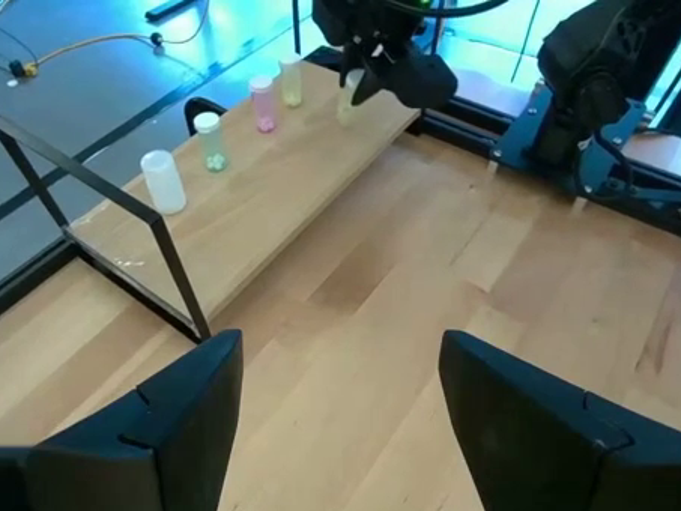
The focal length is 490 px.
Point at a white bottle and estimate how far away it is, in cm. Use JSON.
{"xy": [163, 179], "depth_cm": 47.7}
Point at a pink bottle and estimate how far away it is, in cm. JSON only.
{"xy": [263, 96], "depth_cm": 56.4}
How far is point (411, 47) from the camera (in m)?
0.46
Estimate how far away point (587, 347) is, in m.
0.45
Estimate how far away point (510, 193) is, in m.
0.57
